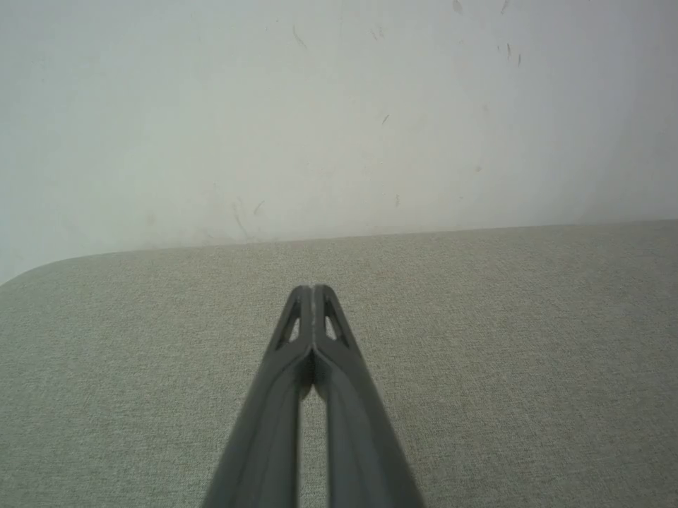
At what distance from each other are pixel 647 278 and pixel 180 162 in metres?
0.591

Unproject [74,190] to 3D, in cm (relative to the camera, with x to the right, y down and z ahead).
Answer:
(-41.5, -10.0, 51.9)

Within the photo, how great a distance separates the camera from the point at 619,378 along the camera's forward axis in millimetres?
248

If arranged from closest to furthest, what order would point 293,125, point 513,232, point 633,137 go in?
point 513,232, point 293,125, point 633,137

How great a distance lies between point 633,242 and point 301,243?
0.386 m

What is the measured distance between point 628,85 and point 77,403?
77.4 centimetres

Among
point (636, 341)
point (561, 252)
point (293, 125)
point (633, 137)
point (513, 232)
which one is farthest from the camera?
point (633, 137)

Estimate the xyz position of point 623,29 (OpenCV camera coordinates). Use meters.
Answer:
(0.392, -0.310, 0.463)

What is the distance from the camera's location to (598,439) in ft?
0.705

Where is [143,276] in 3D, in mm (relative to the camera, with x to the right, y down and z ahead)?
(-224, 25, 389)

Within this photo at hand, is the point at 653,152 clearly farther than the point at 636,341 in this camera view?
Yes

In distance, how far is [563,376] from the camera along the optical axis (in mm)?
251

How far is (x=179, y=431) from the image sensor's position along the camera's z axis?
22.6cm

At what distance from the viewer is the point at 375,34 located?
17.29 inches

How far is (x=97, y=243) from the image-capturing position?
22.68 inches

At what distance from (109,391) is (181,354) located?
5.6 centimetres

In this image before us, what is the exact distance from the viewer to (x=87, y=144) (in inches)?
18.96

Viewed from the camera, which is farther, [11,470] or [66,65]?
[66,65]

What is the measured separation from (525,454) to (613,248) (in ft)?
0.970

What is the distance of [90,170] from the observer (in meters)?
0.503

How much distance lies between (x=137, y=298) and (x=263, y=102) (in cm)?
30.4

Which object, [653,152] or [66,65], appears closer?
[66,65]

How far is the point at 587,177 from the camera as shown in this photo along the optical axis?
1.966 ft
